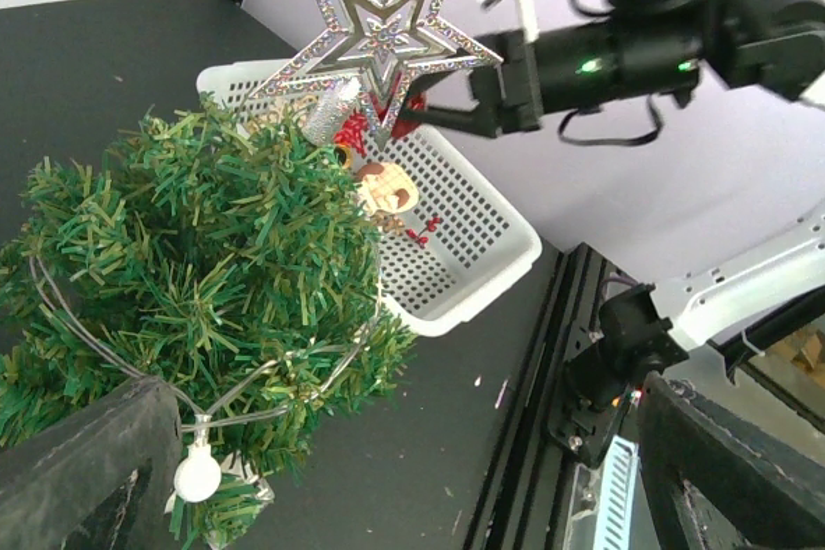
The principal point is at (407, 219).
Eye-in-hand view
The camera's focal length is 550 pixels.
How many millimeters is the white bulb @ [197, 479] from the camera along each axis? The axes are x right, y down, z forward; give signed x, y, z. Answer: [-72, 89, 186]
If the gripper's fingertips are the origin and the axes are the camera's (x right, y down, z forward), what are the silver star topper's coordinates in millimeters? Answer: [-7, -93, 86]
